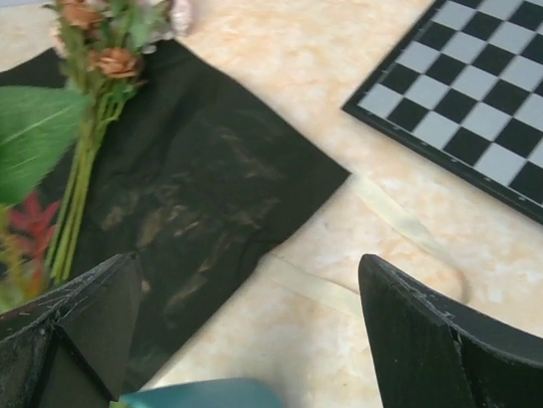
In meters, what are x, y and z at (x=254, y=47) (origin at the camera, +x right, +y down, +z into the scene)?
(-0.024, -0.219, 0.606)

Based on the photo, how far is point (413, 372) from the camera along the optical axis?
9.8cm

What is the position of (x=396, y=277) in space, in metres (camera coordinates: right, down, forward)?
(0.033, 0.019, 0.115)

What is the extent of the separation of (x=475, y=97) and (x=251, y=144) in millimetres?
256

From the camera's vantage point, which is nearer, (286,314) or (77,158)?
(286,314)

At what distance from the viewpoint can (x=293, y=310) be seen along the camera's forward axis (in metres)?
0.458

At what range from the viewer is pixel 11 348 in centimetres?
7.1

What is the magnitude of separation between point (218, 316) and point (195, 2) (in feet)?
1.588

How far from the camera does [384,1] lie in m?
0.579

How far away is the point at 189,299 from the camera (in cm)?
48.6

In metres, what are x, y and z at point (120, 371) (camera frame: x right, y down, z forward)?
(-0.044, 0.049, 0.126)

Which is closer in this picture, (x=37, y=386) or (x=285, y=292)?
(x=37, y=386)

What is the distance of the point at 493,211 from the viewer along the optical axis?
0.446 meters

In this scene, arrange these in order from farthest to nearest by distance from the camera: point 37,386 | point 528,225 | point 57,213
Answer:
point 57,213 > point 528,225 > point 37,386

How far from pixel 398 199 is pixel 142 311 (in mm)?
316

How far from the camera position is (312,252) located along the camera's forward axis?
47.6 cm

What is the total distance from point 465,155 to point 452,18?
184mm

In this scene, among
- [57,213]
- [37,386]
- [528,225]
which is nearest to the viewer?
[37,386]

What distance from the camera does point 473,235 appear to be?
442 mm

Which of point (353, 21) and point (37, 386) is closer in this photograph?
point (37, 386)

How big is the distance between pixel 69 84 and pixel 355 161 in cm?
44.4

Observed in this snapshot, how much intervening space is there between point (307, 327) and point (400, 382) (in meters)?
0.351

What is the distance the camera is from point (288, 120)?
0.547 m
